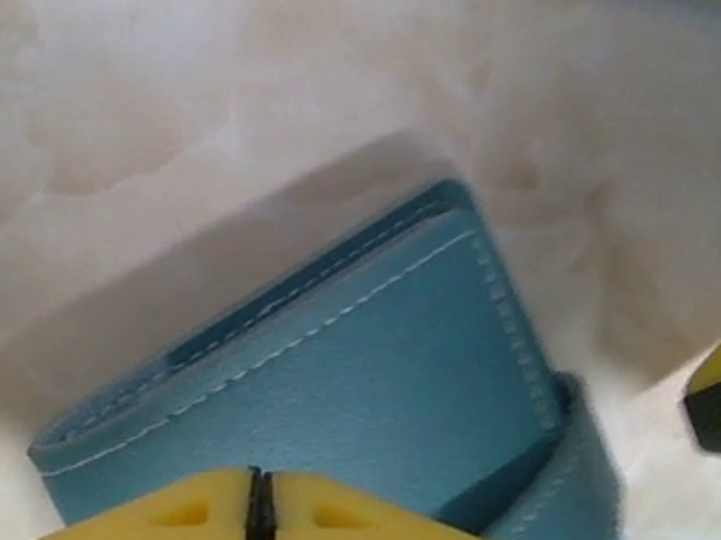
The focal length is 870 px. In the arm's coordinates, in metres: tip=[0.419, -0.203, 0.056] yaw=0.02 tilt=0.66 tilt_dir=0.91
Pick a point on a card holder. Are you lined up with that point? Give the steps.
Card holder: at (335, 367)
Spot straight below the gripper: (190, 465)
Gap right in the picture ~ 0.021 m
Gap up in the picture ~ 0.012 m
Picture right, in the arm's axes = (cos(yaw), sin(yaw)) = (cos(0.02), sin(0.02)) = (1.000, 0.020)
Picture up, in the arm's axes = (-sin(yaw), cos(yaw)) = (-0.020, 1.000)
Move = gap right * picture right + gap up * picture up = 0.021 * (1.000, 0.020) + 0.012 * (-0.020, 1.000) = (0.021, 0.012) m
Target = tip + move = (0.419, -0.203) + (0.021, 0.012) = (0.440, -0.191) m
Length of the move = sqrt(0.021**2 + 0.012**2) = 0.024 m
Lined up (within 0.02 m)? 0.024 >= 0.02, so no
